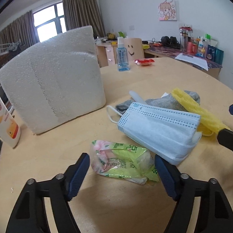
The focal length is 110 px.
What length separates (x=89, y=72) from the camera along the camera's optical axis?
170mm

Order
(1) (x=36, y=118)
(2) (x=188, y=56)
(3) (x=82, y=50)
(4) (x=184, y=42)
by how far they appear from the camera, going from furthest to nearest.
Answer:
(4) (x=184, y=42) → (2) (x=188, y=56) → (1) (x=36, y=118) → (3) (x=82, y=50)

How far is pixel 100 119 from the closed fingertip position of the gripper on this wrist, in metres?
0.09

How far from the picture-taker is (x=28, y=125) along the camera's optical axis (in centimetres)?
16.9

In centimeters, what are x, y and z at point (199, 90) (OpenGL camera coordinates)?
(23.3, 7.9, -24.3)

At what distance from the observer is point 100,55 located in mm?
2152

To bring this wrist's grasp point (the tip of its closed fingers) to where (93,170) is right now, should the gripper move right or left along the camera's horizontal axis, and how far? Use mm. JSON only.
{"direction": "left", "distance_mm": 37}

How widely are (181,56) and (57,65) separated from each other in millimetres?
758

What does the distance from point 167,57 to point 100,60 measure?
6.777 ft

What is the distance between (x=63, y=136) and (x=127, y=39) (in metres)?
1.04

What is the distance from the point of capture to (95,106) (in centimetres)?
21.6

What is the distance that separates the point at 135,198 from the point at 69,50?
8.46 inches

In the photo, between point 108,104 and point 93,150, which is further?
point 108,104

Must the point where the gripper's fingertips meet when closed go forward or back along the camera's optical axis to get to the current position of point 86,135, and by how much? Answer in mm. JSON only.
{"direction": "forward", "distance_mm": 51}

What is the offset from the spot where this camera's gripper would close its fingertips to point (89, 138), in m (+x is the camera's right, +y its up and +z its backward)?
(-0.049, 0.010, -0.046)

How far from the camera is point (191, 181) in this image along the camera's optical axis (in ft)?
0.19

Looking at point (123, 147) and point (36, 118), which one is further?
point (36, 118)

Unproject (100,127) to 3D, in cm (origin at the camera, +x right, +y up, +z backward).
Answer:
(-2.8, -1.9, -18.8)

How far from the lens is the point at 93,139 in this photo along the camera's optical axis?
0.561ft

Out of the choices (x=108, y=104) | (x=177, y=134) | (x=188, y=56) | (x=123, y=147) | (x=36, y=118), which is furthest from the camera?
(x=188, y=56)

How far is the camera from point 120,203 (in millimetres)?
95

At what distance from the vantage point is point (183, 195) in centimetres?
4.7

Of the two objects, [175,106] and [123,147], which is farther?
[175,106]

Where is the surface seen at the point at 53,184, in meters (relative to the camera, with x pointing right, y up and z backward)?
(-0.047, -0.048, -0.059)

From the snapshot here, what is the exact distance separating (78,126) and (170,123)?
0.16m

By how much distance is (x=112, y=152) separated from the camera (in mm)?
115

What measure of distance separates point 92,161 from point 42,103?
0.13 meters
